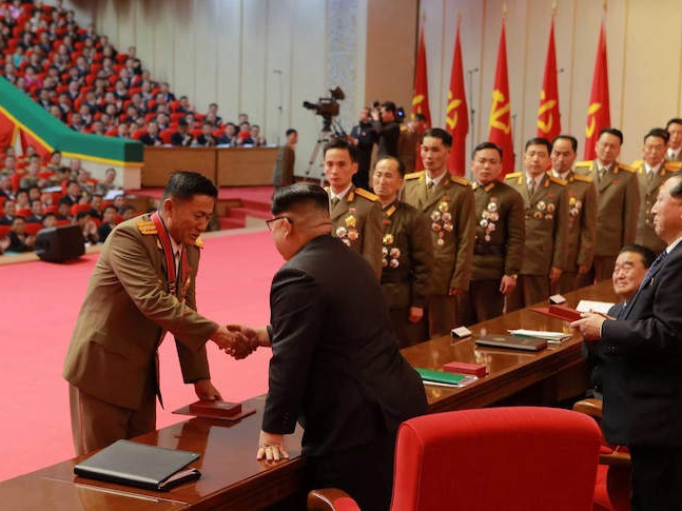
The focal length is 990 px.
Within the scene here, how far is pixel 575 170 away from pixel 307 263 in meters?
4.17

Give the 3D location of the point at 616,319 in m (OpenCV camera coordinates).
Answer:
(0.70, 0.16, 2.55)

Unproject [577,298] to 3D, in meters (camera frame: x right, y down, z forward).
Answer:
(1.05, 0.19, 4.42)

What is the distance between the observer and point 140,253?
8.80ft

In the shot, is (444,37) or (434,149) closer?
(434,149)

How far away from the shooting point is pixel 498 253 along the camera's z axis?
16.1ft

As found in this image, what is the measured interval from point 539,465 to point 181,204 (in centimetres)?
130

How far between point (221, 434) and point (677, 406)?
114 cm

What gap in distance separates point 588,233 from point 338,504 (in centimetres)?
371

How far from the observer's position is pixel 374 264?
12.7ft

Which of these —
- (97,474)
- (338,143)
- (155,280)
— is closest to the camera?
(97,474)

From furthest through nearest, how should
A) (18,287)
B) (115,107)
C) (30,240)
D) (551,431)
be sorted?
(115,107), (30,240), (18,287), (551,431)

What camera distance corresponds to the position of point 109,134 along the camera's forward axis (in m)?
13.4

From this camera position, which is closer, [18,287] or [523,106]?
[18,287]

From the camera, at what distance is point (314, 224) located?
7.46 feet

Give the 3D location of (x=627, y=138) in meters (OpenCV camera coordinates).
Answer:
(3.19, -1.30, 11.10)

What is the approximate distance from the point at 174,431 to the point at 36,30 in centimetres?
1485

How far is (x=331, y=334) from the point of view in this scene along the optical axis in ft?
7.22

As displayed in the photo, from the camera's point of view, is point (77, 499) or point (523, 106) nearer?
point (77, 499)

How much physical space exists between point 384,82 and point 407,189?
8.08 metres

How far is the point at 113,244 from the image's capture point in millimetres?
2687

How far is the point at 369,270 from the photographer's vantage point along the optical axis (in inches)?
91.0

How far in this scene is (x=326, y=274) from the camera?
2183 millimetres
